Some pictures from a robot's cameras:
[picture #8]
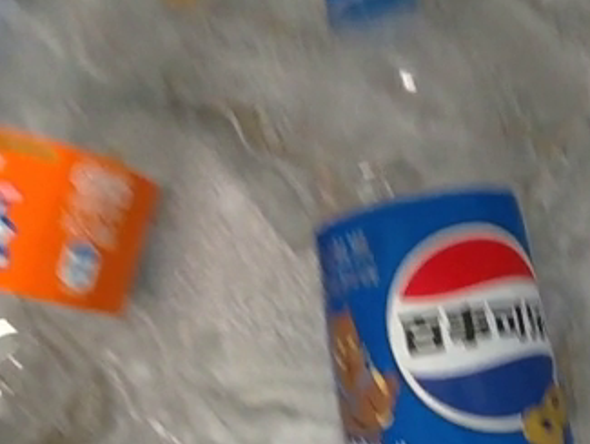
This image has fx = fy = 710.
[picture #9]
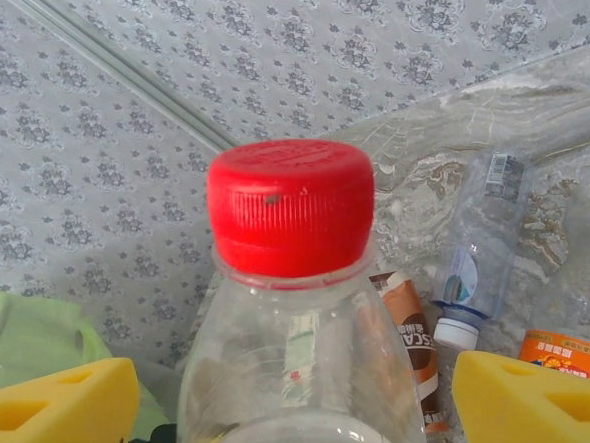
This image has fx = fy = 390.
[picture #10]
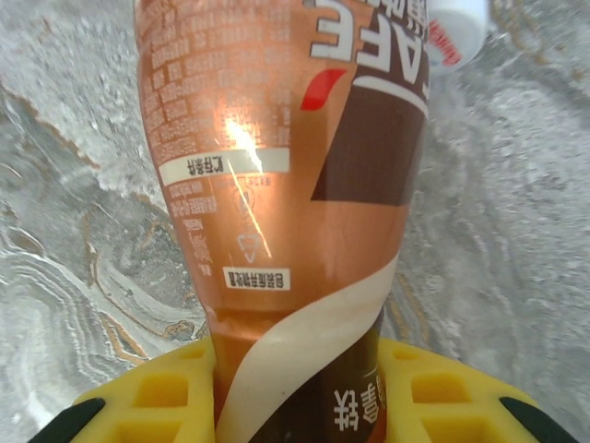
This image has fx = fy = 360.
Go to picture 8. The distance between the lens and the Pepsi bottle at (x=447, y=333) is 0.189 m.
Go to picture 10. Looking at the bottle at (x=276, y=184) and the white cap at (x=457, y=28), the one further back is the white cap.
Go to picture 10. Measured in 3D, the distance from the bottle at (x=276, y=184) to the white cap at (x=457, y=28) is 0.090 m.
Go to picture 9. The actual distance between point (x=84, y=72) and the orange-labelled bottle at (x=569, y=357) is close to 0.754 m.
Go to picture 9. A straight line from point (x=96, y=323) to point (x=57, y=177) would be 0.247 m long.
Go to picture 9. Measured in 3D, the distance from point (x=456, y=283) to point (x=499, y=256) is 0.042 m.
